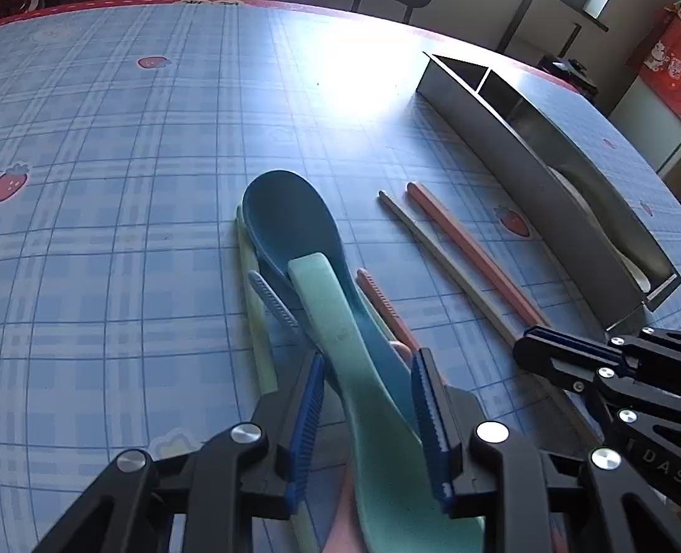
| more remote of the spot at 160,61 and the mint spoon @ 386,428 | The spot at 160,61. |
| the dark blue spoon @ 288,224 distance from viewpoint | 17.0 centimeters. |
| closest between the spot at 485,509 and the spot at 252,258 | The spot at 485,509. |
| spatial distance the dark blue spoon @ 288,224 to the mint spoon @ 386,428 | 9.8 centimeters. |
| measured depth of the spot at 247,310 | 15.5 centimeters. |
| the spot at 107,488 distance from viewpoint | 5.9 centimeters. |
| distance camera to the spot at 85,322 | 12.9 centimeters. |
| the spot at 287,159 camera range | 21.8 centimeters. |
